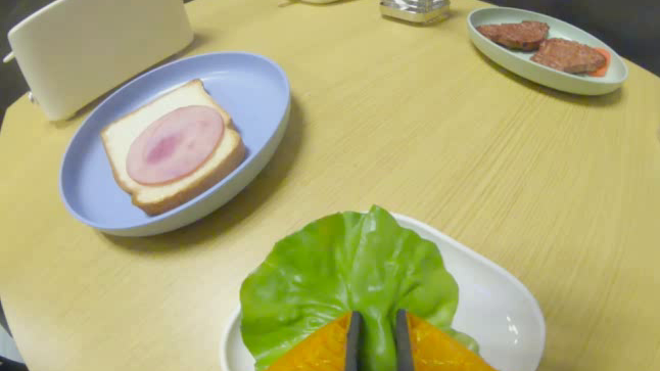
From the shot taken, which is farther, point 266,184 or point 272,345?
point 266,184

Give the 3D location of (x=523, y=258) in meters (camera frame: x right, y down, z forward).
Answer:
(0.122, 0.054, 0.184)

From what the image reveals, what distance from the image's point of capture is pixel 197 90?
0.28 m

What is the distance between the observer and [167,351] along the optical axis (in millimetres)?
165

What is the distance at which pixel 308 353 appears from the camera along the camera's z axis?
11.0 centimetres

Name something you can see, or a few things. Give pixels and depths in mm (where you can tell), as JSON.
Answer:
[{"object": "blue plate", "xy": [253, 91], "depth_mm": 290}, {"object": "white tray", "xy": [504, 311], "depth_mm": 155}, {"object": "worktop", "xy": [386, 137], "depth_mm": 263}, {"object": "leafy greens", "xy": [346, 275], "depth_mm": 156}, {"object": "toaster", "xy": [100, 35]}, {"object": "bread", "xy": [172, 152], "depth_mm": 228}]

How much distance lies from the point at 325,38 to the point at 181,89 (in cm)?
20.1

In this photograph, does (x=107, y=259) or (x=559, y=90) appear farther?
(x=559, y=90)

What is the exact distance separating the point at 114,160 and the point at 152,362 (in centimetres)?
17.4

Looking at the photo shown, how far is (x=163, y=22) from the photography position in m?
0.34

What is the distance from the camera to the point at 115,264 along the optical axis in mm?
208

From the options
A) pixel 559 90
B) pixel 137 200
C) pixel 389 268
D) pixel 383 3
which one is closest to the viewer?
pixel 389 268

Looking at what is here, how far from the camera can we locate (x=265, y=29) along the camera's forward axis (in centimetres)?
42.5

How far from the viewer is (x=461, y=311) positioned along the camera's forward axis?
6.34 inches

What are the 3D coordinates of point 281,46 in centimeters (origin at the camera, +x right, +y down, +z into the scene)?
(-6.6, -19.6, 38.1)

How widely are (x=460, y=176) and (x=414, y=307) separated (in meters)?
0.13

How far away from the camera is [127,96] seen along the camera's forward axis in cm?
28.9

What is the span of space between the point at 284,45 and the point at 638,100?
1.483 feet
